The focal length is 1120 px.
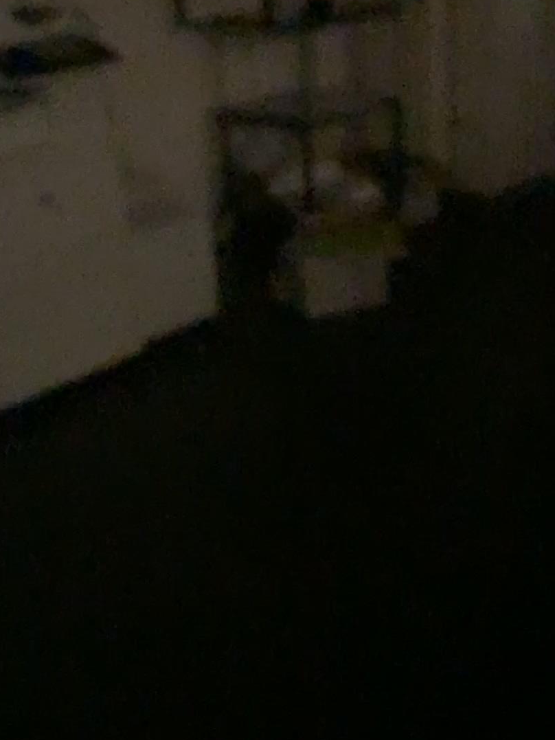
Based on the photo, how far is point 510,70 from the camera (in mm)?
4626

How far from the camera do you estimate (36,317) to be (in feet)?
10.7

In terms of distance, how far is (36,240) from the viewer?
3.17 metres

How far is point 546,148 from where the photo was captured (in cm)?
502

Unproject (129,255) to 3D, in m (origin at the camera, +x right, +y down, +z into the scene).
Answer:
(-0.46, -0.36, 3.47)

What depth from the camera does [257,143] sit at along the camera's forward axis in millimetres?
4750

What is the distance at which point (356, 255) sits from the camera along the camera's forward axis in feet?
12.4

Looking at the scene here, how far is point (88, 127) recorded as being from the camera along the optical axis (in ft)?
10.5

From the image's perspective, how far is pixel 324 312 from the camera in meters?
3.80

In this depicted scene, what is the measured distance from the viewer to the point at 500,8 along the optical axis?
4.46 m
